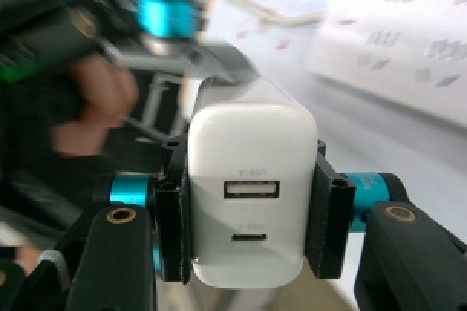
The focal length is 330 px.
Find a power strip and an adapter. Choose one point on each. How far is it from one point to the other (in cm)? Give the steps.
Power strip: at (423, 42), depth ≈ 16.8 cm
Adapter: at (251, 135), depth ≈ 8.7 cm
Offset in the image plane ≈ 11.3 cm
Depth offset = 16.8 - 8.7 = 8.1 cm
Distance = sqrt(offset in the image plane^2 + depth offset^2) = sqrt(11.3^2 + 8.1^2) = 13.9 cm
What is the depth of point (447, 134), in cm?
17.7
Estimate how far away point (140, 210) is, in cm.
7.7
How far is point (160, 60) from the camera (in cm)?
10.9
